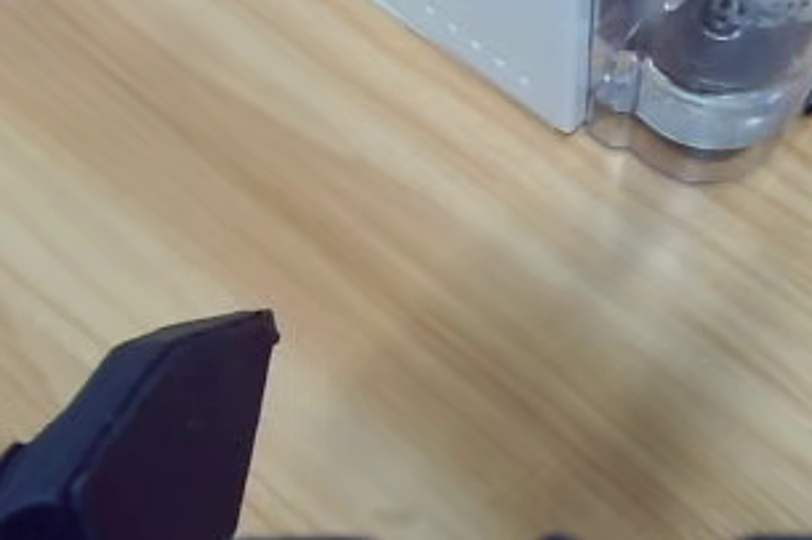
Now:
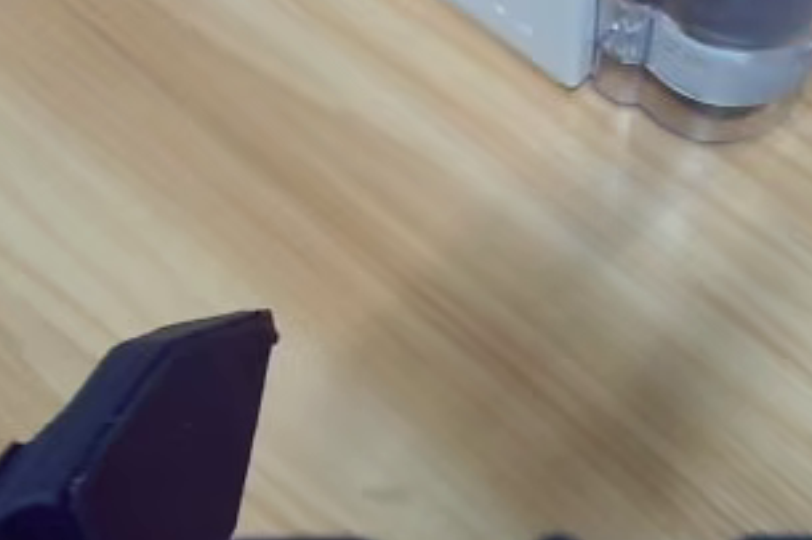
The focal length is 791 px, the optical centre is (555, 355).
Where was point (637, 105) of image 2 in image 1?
[628, 148]
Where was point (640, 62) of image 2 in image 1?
[630, 110]
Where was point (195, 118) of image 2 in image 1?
[214, 164]
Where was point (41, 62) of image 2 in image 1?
[70, 113]
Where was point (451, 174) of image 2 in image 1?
[454, 214]
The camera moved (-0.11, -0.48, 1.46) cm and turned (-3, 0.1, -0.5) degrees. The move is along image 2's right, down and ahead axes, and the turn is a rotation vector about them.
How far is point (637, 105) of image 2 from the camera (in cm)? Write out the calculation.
Same point in image 1: (628, 148)
Lens distortion: small
Without the rotation = (628, 148) rotated by (3, -0.1, 0.5) degrees = (630, 104)
Shift in x = 630 − 637 = -7 px, too small to triangulate
Depth by eye ≈ 28.4 cm
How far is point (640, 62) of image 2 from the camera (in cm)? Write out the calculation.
Same point in image 1: (630, 110)
Lens distortion: small
Without the rotation = (630, 110) rotated by (3, -0.1, 0.5) degrees = (632, 65)
Shift in x = 632 − 640 = -8 px, too small to triangulate
Depth by eye ≈ 26.2 cm
